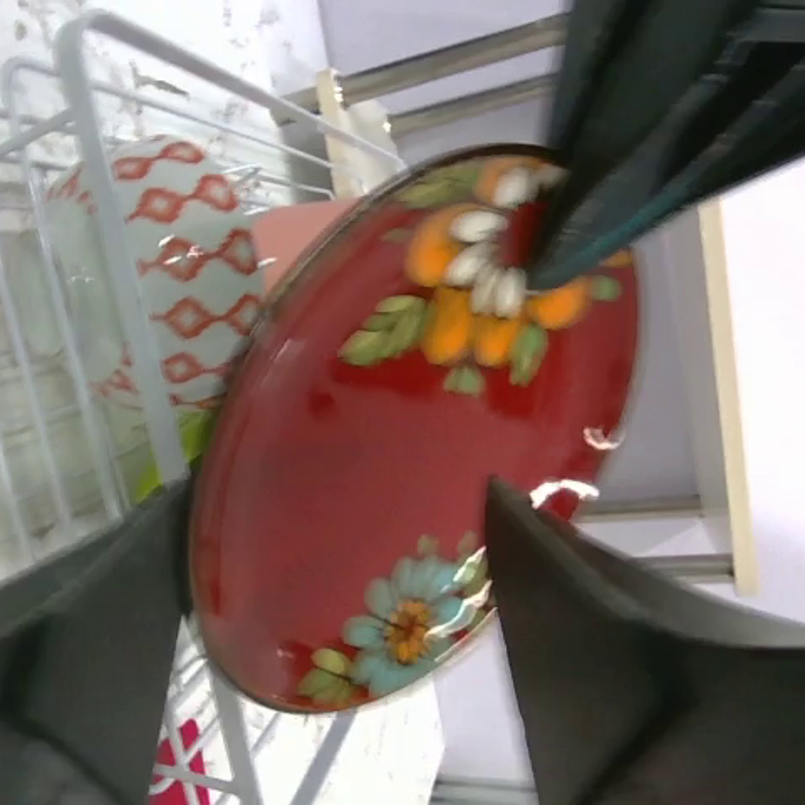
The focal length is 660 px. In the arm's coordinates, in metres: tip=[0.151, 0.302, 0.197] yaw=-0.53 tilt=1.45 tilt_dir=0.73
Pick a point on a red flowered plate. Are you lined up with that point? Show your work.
Red flowered plate: pixel (393, 455)
Going straight down, the gripper lands at: (297, 500)
Offset right in the image ≈ 0.027 m
Offset up in the image ≈ 0.017 m
Image right, in the arm's axes = (cos(yaw), sin(yaw)) = (cos(-0.53), sin(-0.53)) = (0.863, -0.506)
Image up, in the arm's axes = (-sin(yaw), cos(yaw)) = (0.506, 0.863)
Move = offset right * image right + offset up * image up = 0.027 * (0.863, -0.506) + 0.017 * (0.506, 0.863) = (0.032, 0.001) m
Goal = tip + move = (0.151, 0.302) + (0.032, 0.001) = (0.183, 0.303) m
Distance to move = sqrt(0.032^2 + 0.001^2) = 0.032 m
Lined up (within 0.02 m)? 0.032 >= 0.02, so no
